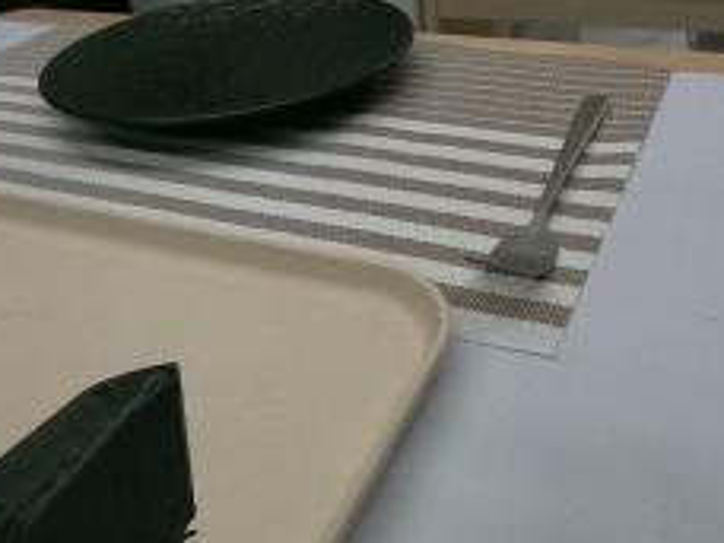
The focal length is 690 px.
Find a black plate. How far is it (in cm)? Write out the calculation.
Position in the image: (239, 55)
Endpoints: (43, 92), (411, 25)
Apparent size = sqrt((411 - 43)^2 + (92 - 25)^2) = 374 px
Actual size: about 20.2 cm
Distance from the camera = focal length * actual size / apparent size = 690 * 20.2 / 374 = 37.3 cm
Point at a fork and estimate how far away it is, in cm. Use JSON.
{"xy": [525, 252], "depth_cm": 25.6}
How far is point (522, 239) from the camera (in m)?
0.26
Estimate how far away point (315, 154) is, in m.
0.33
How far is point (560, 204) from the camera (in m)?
0.28
